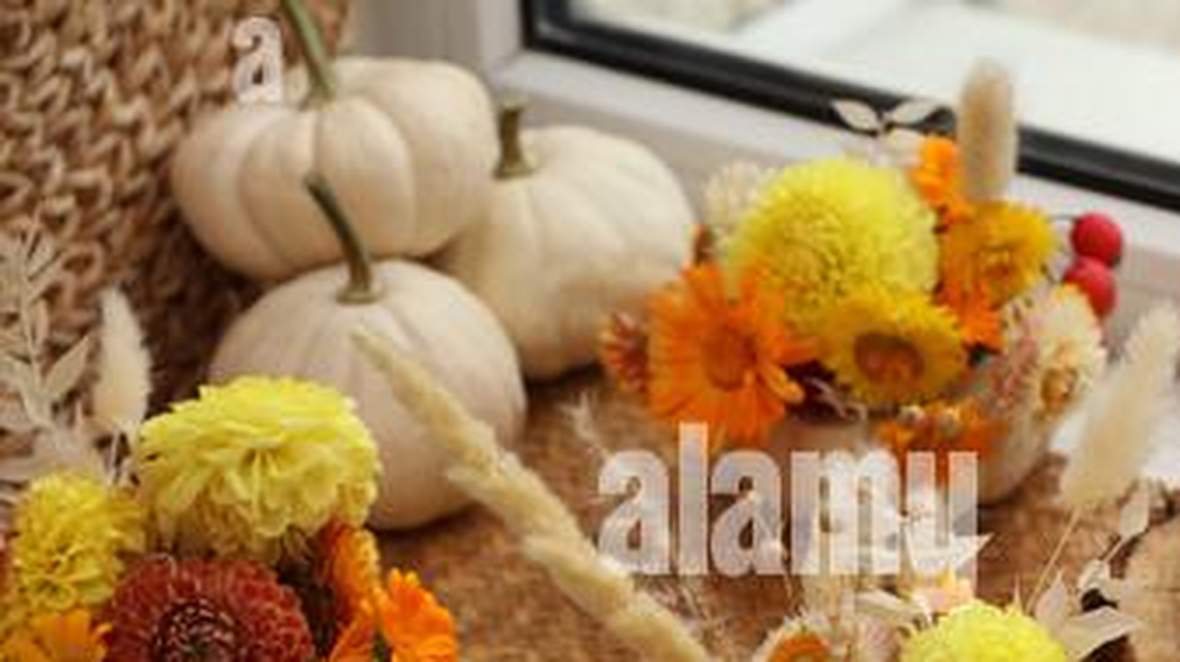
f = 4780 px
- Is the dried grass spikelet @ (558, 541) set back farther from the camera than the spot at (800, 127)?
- No
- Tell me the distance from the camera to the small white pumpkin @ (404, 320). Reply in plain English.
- The small white pumpkin @ (404, 320) is at a depth of 4.7ft.
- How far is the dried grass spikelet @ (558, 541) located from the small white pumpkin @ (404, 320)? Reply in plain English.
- The 3D distance between the dried grass spikelet @ (558, 541) and the small white pumpkin @ (404, 320) comes to 0.9ft.
